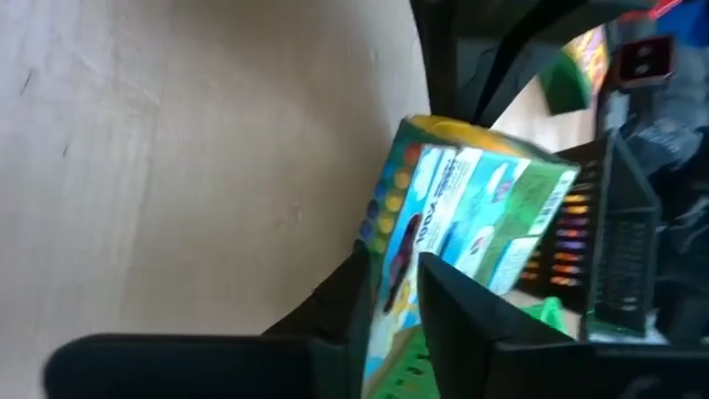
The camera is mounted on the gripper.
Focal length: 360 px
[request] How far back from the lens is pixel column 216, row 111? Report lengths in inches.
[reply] The range from the camera to pixel column 216, row 111 is 4.5 inches.
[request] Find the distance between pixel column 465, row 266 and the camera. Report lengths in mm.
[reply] Relative to the camera, pixel column 465, row 266 sits at a depth of 127 millimeters.
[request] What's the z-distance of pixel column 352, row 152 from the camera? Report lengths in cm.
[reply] The z-distance from the camera to pixel column 352, row 152 is 15.3 centimeters.
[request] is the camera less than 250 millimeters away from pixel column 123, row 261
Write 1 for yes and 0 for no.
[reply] 1
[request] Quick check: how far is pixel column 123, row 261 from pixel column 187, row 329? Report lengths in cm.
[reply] The Euclidean distance from pixel column 123, row 261 to pixel column 187, row 329 measures 2.9 centimeters.
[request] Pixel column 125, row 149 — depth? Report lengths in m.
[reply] The range from the camera to pixel column 125, row 149 is 0.099 meters.
